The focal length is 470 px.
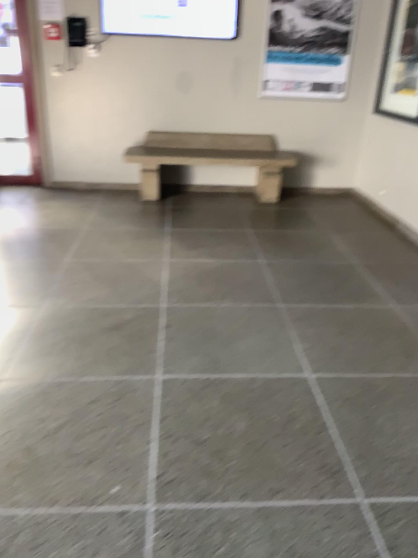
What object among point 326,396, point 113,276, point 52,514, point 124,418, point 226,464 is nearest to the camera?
point 52,514

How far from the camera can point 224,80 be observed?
187 inches

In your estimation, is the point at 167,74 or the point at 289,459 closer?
the point at 289,459

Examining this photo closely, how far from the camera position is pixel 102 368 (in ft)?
7.13

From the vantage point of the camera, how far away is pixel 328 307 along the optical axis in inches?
111

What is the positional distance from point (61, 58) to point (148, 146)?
3.89 ft

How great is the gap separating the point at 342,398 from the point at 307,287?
110cm

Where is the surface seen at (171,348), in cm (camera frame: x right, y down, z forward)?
(-19, 35, 234)

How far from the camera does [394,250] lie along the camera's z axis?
3684 millimetres

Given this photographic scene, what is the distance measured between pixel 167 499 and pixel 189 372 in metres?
0.69

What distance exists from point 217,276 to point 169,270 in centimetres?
33

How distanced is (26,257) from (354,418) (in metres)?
2.43

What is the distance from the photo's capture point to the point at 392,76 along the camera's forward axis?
4316 millimetres

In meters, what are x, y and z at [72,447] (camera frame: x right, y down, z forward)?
(-0.51, 0.62, 1.73)

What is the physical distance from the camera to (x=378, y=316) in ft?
9.01

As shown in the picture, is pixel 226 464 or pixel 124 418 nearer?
pixel 226 464

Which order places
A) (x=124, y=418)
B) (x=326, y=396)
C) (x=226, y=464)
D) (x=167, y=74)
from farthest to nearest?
(x=167, y=74), (x=326, y=396), (x=124, y=418), (x=226, y=464)

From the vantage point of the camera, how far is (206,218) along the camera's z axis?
14.1 feet

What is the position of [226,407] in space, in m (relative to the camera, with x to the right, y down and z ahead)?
(0.07, 0.54, 1.96)

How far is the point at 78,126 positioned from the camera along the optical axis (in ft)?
15.8

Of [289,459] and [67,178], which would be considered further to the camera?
[67,178]

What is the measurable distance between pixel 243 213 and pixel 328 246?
3.32 feet

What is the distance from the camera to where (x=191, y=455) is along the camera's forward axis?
172 centimetres
